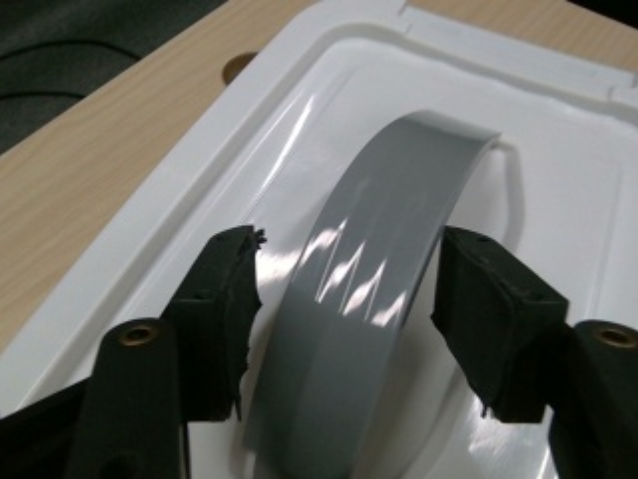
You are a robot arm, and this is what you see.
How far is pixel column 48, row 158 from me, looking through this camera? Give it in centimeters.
31.3 cm
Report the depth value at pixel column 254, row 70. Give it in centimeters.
29.9 cm
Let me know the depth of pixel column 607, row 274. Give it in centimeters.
24.9 cm
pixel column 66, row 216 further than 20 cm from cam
Yes
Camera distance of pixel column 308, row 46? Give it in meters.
0.310 m
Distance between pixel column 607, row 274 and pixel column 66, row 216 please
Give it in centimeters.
34.0 cm
